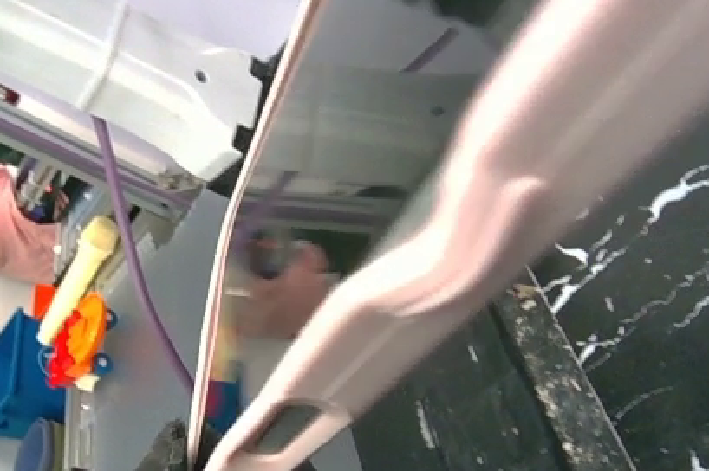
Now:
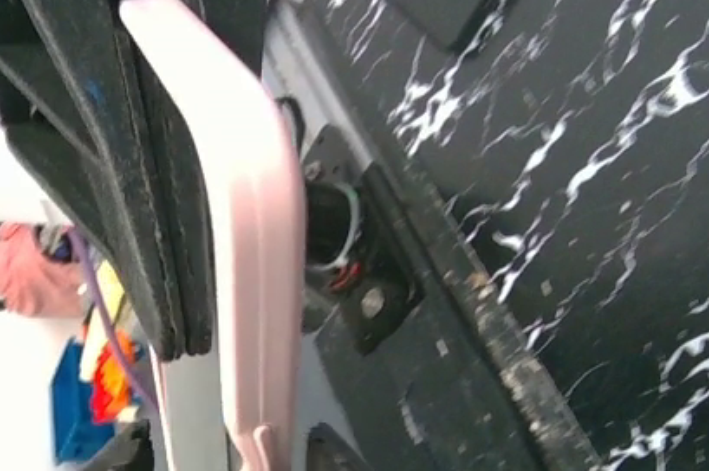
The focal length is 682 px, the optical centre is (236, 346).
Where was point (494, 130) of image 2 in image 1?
hidden
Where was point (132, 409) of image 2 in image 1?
[92, 378]
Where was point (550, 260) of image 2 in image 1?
[618, 276]
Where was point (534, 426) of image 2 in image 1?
[567, 447]
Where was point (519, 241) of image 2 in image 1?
[584, 254]
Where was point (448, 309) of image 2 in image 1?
[486, 315]
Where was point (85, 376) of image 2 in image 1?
[45, 338]
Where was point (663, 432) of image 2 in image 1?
out of view
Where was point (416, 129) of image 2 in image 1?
hidden
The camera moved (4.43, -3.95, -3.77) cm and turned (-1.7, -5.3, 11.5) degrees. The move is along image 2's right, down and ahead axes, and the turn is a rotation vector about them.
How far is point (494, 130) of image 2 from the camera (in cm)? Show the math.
Same point in image 1: hidden, so can't triangulate
Depth ≈ 39.9 cm
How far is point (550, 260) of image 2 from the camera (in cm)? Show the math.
Same point in image 1: (618, 276)
Lens distortion: small
With the camera's turn undone = (618, 276) rotated by (1.7, 5.3, -11.5) degrees = (682, 165)
Shift in x = 682 − 550 = 132 px
Pixels from centre = 682 − 236 = 446 px
Depth = (focal length × move right − pixels from centre × move ahead) ÷ shift = (682 × 4.43 − 446 × (-3.77)) ÷ 132 = (3021.26 − (-1681.42)) ÷ 132 = 4702.68 ÷ 132 = 35.6 cm
